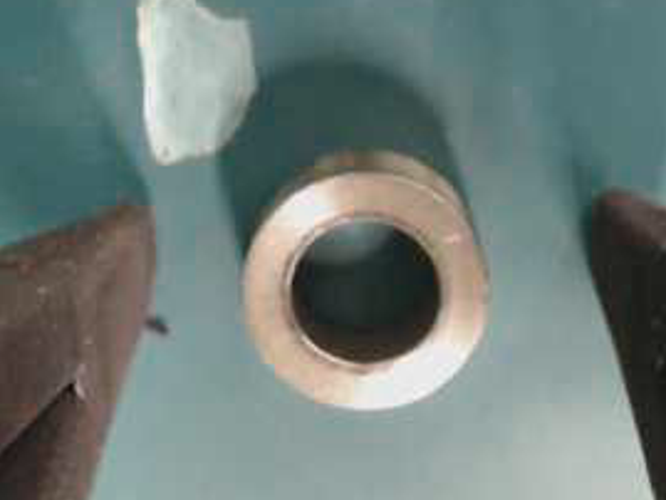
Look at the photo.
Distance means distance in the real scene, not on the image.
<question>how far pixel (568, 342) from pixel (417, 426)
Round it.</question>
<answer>2cm.</answer>
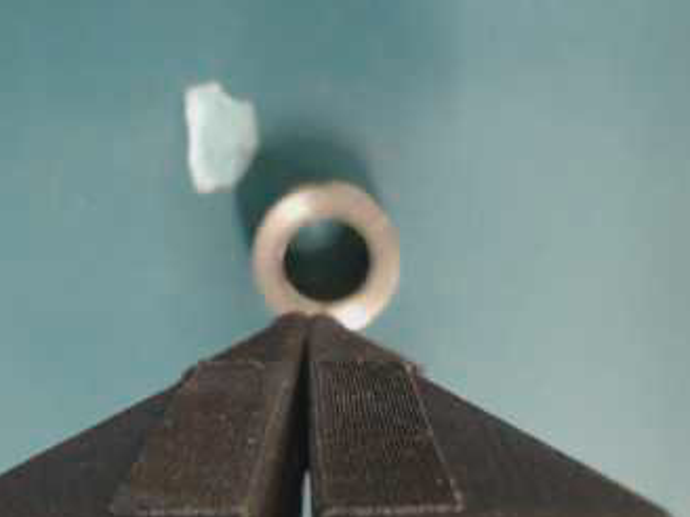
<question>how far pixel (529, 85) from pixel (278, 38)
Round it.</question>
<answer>4cm.</answer>
